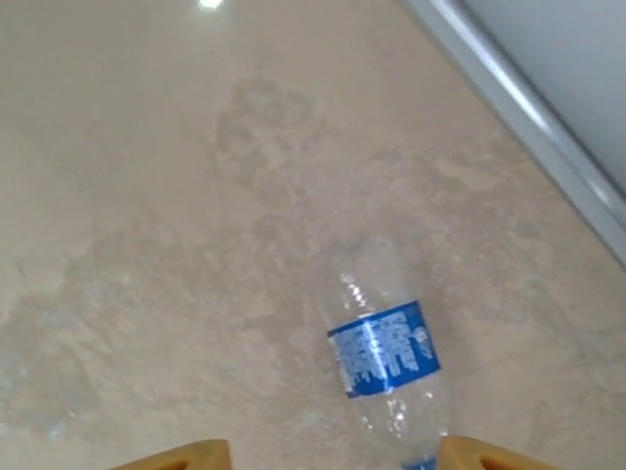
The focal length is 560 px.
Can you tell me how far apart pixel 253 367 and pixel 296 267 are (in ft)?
0.22

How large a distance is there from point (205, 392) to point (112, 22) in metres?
0.25

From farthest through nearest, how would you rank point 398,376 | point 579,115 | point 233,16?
point 579,115, point 233,16, point 398,376

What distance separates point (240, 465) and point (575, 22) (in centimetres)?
41.2

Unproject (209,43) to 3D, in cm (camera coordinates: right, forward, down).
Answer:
(-7.1, 39.5, -13.1)

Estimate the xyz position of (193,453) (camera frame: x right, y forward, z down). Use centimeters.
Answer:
(-1.8, 8.4, 3.3)

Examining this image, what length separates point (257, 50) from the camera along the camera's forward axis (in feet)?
1.32

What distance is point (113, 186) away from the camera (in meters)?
0.35

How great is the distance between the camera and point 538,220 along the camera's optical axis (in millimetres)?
407

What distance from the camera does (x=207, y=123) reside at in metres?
0.38

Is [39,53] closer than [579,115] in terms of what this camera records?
Yes

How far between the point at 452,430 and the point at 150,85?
11.69 inches

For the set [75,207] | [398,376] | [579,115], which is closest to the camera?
[398,376]

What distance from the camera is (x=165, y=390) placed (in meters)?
0.32

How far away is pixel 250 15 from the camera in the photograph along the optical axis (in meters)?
0.41

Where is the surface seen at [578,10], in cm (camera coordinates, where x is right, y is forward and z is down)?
(20.7, 43.9, -17.5)

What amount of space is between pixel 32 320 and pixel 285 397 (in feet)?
0.50

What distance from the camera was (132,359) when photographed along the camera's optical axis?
32.6cm

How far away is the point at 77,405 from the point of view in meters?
0.31

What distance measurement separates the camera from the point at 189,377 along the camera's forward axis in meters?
0.33

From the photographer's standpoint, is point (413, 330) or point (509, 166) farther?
point (509, 166)

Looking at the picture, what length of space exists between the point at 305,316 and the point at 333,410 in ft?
0.20

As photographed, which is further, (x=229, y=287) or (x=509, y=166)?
(x=509, y=166)
